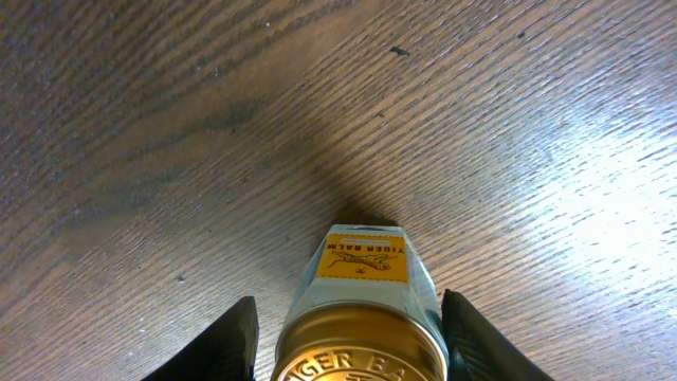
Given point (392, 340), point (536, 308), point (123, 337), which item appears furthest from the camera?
point (123, 337)

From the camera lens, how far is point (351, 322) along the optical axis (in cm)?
7.0

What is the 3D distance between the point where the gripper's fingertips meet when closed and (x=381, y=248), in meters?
0.023

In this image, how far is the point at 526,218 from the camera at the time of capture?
0.107 metres

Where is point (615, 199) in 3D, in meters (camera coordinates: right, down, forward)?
(0.083, 0.003, 0.101)

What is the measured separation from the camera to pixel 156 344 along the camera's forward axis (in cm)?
14.9

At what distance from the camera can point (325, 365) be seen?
0.070m

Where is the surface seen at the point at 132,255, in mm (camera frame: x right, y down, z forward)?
(-79, 26, 133)

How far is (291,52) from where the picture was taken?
0.098 metres

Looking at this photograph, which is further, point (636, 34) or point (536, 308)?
point (536, 308)

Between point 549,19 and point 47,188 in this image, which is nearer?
point 549,19

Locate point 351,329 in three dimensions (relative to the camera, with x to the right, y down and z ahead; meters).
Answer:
(0.003, 0.028, 0.069)

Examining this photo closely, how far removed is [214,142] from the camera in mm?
111

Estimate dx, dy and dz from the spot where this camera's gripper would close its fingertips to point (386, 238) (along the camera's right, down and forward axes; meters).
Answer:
(0.015, -0.020, 0.006)

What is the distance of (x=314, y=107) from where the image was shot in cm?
10.3

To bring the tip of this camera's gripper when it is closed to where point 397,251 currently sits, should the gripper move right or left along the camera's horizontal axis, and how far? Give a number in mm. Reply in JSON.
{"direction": "right", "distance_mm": 17}

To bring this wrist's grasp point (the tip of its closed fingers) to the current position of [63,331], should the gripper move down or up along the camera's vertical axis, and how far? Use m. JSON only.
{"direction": "down", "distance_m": 0.030}

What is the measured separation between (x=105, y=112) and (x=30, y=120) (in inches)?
1.17

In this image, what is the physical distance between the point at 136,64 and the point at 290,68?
0.049 metres

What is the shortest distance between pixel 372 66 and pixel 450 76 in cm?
2.2

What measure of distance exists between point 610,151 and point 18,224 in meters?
0.210

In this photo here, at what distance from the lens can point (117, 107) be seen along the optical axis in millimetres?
112

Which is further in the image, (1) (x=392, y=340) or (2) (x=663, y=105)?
(2) (x=663, y=105)

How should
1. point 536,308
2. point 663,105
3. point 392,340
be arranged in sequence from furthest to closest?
point 536,308
point 663,105
point 392,340

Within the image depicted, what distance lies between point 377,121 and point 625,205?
0.257 feet

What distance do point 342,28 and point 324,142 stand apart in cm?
3.3

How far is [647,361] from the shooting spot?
0.120m
